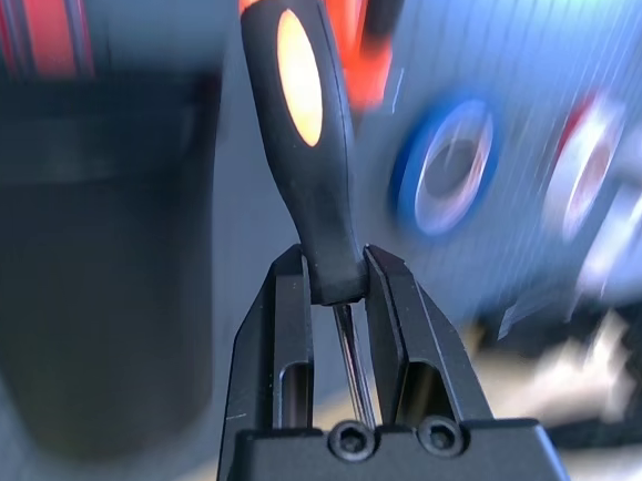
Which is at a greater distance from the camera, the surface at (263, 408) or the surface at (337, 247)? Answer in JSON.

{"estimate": "surface at (337, 247)"}

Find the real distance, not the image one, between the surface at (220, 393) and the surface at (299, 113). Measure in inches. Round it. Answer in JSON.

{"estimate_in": 10}

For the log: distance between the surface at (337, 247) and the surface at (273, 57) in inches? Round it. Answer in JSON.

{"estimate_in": 2}

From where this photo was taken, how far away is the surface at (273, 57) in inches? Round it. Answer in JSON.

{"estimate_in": 4}

